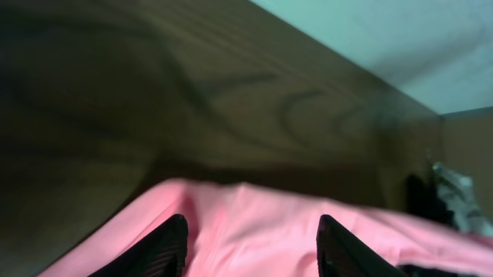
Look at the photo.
fingertips to the pink cloth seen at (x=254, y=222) (inches): 3.8
